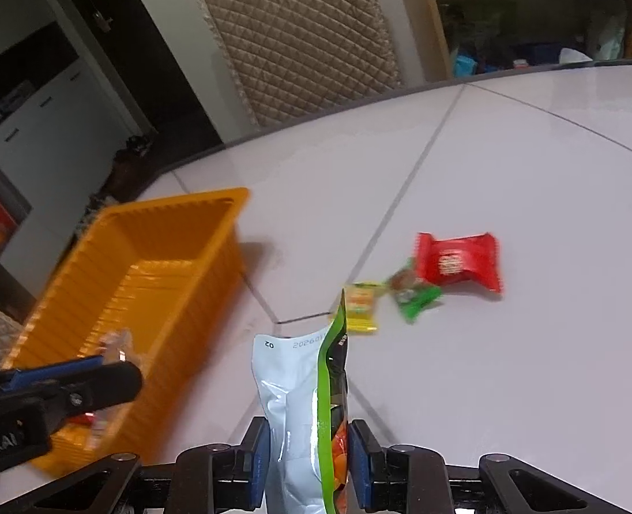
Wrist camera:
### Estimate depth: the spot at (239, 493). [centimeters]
Somewhere near 8.6 cm.

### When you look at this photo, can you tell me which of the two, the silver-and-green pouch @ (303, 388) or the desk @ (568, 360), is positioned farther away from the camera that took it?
My answer is the desk.

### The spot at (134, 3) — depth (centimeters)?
Approximately 240.3 cm.

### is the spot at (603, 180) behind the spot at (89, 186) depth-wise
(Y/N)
N.

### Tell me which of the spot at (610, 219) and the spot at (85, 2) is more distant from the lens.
The spot at (85, 2) lies farther out.

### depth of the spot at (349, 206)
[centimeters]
Roughly 41.4 cm from the viewpoint.

